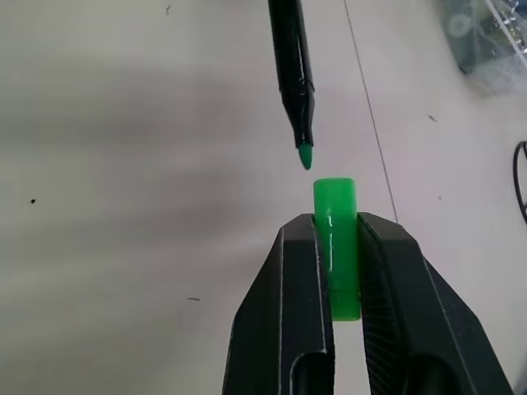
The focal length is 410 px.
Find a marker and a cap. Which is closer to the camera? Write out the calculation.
Marker: at (288, 43), depth ≈ 13.3 cm
Cap: at (337, 221), depth ≈ 9.3 cm
Comparison: 9.3 < 13.3
Closer to the camera: cap
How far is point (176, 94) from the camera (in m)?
0.205
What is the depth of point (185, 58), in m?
0.214
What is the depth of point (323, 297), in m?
0.066
